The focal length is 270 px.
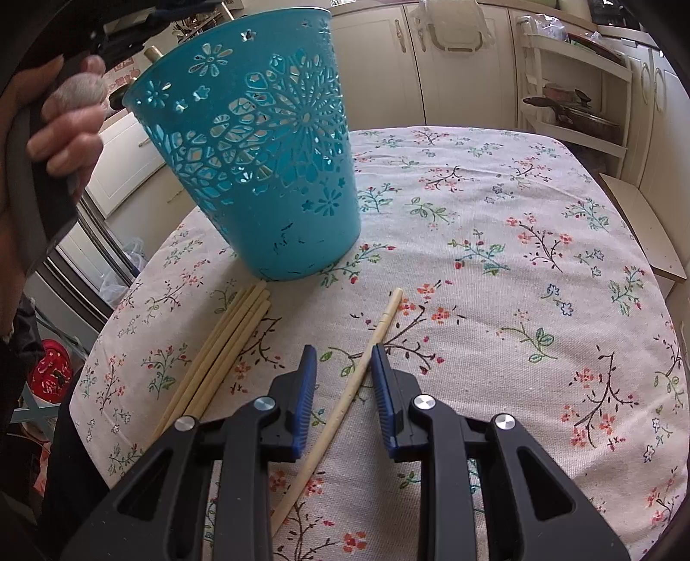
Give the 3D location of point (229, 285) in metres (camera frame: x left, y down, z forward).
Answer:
(0.091, -0.003, 0.195)

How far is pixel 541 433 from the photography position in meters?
0.079

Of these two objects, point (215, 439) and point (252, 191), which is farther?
point (252, 191)

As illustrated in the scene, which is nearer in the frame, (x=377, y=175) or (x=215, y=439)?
(x=215, y=439)

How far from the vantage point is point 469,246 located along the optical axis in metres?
0.161

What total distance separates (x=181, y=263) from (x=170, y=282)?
0.027m

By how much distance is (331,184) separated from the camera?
14.5cm

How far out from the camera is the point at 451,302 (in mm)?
138

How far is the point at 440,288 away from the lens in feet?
0.479

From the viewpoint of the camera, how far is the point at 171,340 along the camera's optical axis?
0.558ft

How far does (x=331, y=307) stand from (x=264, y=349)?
0.155 feet

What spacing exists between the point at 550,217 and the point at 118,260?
81.4 cm

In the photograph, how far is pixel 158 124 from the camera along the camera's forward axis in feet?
0.281

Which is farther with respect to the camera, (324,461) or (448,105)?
(448,105)

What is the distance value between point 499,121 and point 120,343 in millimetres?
1173

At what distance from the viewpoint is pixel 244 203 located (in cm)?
12.8

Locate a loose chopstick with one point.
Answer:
[366, 358]

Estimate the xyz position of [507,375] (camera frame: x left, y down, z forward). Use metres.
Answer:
(-0.076, 0.040, 0.103)

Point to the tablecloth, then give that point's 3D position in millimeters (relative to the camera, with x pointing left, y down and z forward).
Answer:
[517,302], at (-96, 8, 125)
